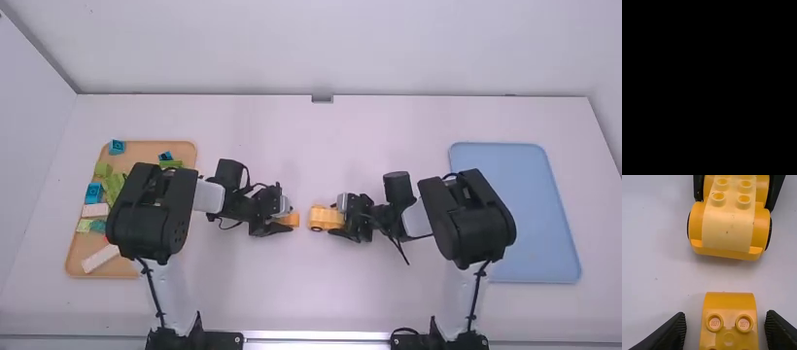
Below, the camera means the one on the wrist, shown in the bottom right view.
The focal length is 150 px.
to point at the orange brick at pixel x=729, y=306 how must the gripper move in left right and up down
=> 0.2 centimeters right, then 1.5 centimeters up
